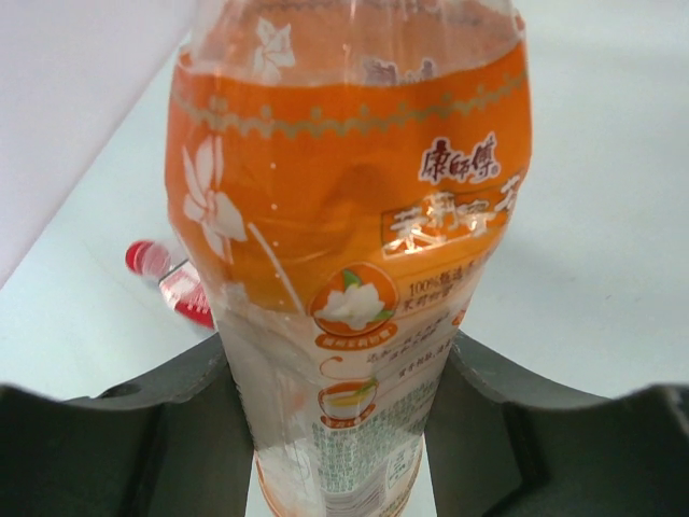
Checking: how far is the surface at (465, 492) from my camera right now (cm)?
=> 8.6 centimeters
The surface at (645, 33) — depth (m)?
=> 0.282 meters
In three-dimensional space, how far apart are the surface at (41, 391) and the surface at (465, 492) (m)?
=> 0.494 meters
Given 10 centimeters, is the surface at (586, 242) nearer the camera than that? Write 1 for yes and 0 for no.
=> 0
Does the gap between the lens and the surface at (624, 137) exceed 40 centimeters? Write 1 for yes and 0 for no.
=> 0
